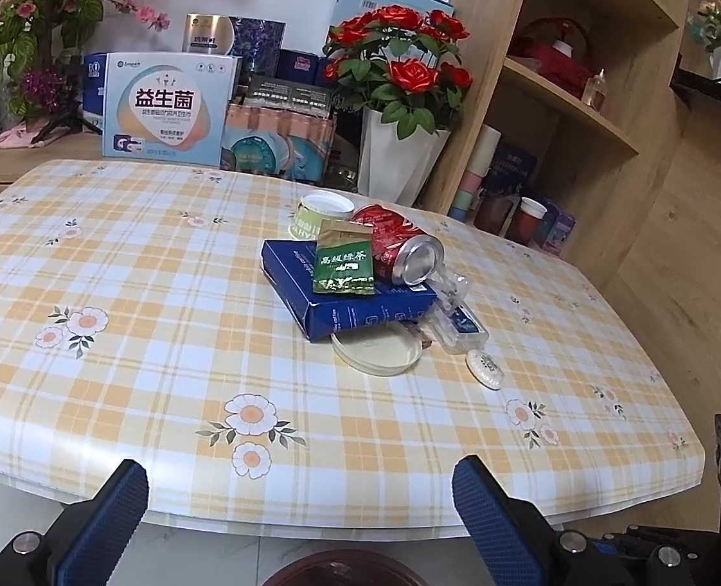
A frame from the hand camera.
**Question:** Is it the spot at (270, 470) or the spot at (259, 394) that's closer to the camera?
**Answer:** the spot at (270, 470)

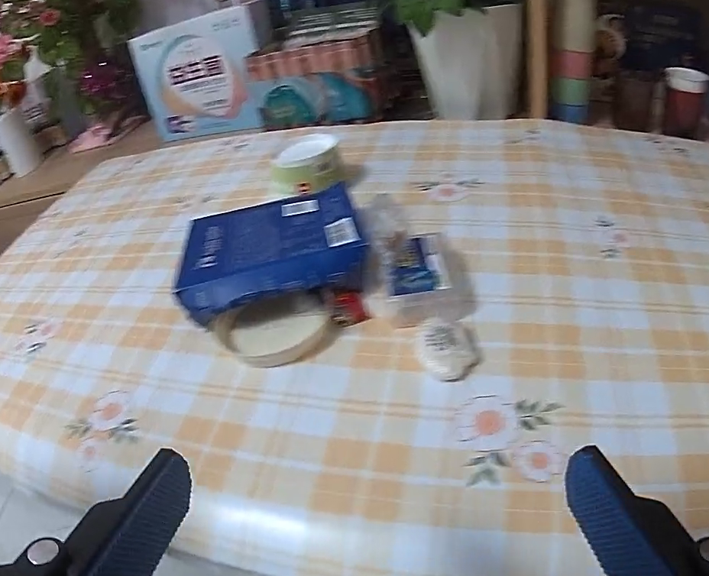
**Question:** Is it the spot at (365, 496) or the spot at (540, 131) that's closer to the camera?
**Answer:** the spot at (365, 496)

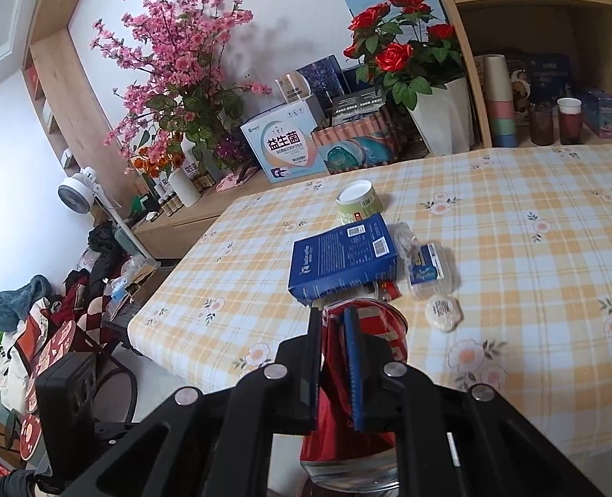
**Question:** Is it the spot at (507, 124) or the spot at (243, 84) that's closer to the camera?
**Answer:** the spot at (507, 124)

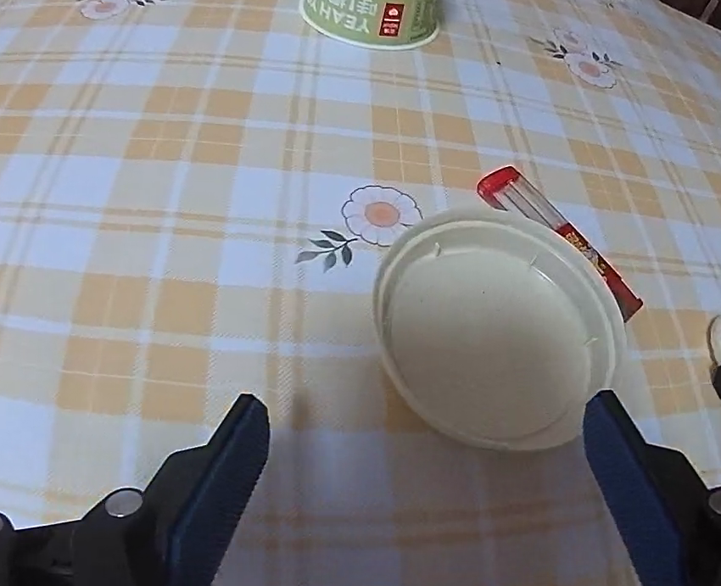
**Question:** Is it the spot at (707, 396) or the spot at (41, 461) that's closer to the camera?
**Answer:** the spot at (41, 461)

